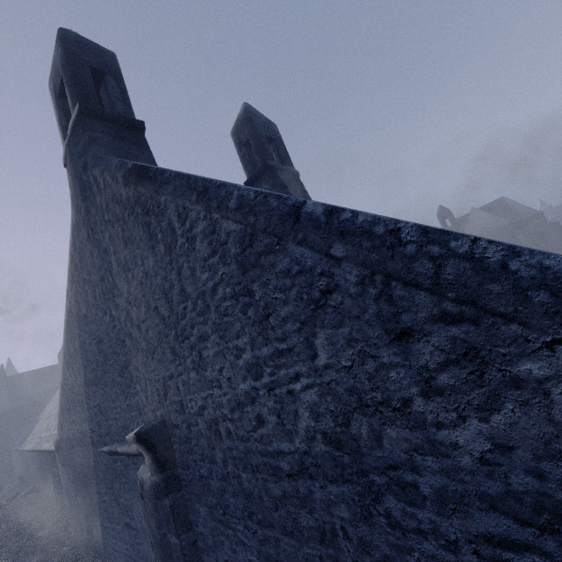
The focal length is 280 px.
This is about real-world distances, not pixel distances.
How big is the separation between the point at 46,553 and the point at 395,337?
1296 cm

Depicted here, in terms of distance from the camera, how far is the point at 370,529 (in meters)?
1.88

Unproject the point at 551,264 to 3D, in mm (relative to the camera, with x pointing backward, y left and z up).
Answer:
(-1178, -1135, 68)

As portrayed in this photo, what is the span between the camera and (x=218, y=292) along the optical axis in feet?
9.25

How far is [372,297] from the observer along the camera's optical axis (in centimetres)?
167

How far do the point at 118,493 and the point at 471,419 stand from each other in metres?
7.57

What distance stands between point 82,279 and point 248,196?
19.5 ft

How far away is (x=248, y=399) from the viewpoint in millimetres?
2676

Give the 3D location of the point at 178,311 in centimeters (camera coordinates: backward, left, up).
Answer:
(-349, 127, -38)

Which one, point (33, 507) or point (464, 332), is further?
point (33, 507)

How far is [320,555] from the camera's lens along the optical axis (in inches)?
88.3

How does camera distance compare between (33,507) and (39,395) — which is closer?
(33,507)

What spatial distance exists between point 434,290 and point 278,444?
1886mm

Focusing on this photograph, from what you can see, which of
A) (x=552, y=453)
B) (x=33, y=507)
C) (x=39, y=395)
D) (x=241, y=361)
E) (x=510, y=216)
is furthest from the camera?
(x=510, y=216)

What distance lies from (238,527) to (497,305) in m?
3.51

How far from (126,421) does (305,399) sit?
505 centimetres

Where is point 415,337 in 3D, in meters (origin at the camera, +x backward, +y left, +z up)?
(-1.52, -0.73, -0.31)

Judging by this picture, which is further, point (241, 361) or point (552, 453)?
point (241, 361)

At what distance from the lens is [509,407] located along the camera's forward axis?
1.27 m

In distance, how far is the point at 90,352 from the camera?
6516mm

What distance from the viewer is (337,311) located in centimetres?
185

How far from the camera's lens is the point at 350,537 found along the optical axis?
201cm

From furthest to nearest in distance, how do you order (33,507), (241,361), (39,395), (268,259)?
(39,395) → (33,507) → (241,361) → (268,259)
